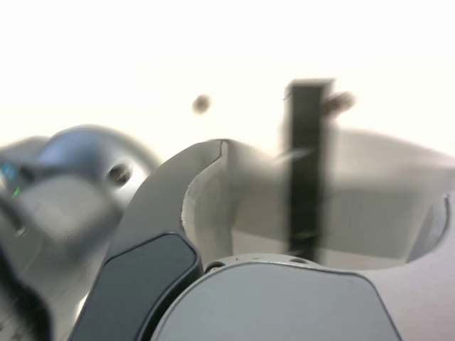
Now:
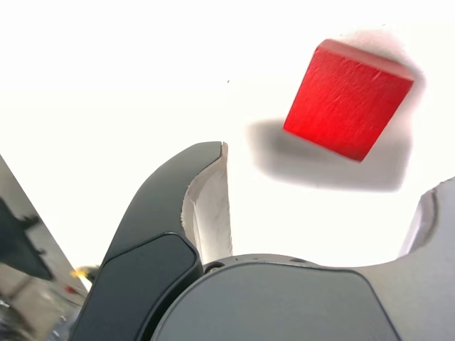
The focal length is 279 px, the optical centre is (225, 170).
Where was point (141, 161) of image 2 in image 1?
out of view
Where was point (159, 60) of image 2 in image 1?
out of view
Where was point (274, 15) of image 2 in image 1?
out of view
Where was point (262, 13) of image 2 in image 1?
out of view
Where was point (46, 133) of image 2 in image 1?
out of view
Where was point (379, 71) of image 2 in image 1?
moved
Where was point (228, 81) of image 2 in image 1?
out of view
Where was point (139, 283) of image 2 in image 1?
on the gripper
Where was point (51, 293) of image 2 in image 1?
out of view
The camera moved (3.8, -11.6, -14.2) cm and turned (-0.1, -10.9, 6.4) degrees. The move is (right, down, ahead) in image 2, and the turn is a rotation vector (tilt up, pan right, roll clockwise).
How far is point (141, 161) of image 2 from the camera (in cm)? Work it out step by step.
Match in image 1: out of view, so can't triangulate
Depth by eye ≈ 24.7 cm
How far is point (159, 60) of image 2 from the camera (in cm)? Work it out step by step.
Match in image 1: out of view, so can't triangulate
Depth by eye ≈ 19.2 cm
